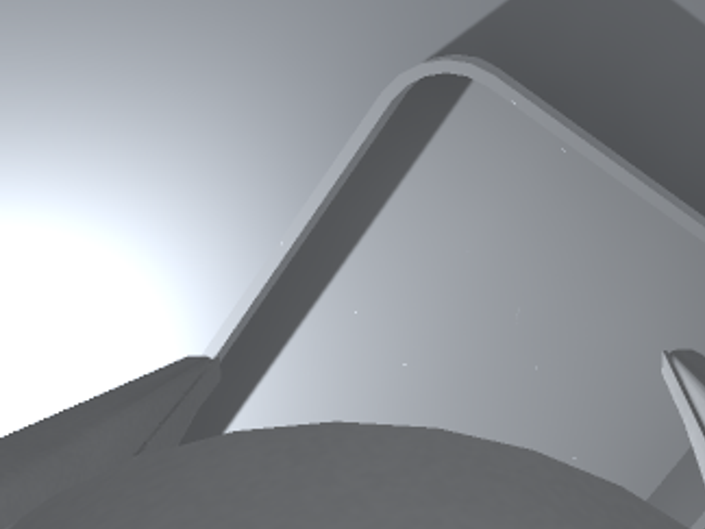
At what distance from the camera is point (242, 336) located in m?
0.249

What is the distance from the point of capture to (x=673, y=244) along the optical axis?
21.6cm

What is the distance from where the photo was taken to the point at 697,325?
221 millimetres

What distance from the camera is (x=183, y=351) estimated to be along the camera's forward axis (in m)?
0.258

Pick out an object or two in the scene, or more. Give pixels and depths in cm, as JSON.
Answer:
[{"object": "tray", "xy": [505, 294], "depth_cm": 23.0}]

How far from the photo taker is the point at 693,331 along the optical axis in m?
0.222
